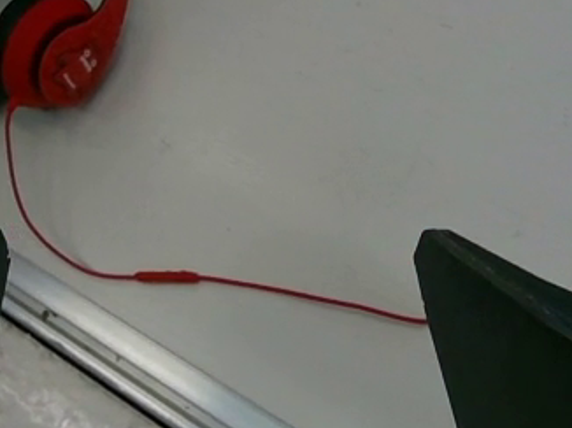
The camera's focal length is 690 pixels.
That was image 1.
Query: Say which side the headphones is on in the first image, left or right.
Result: left
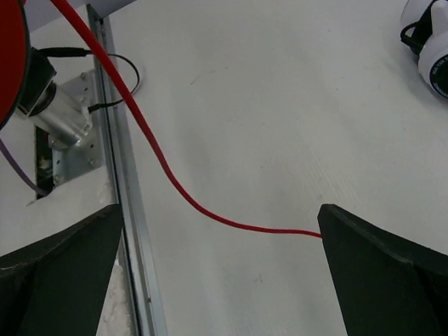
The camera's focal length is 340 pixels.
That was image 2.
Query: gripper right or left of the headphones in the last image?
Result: left
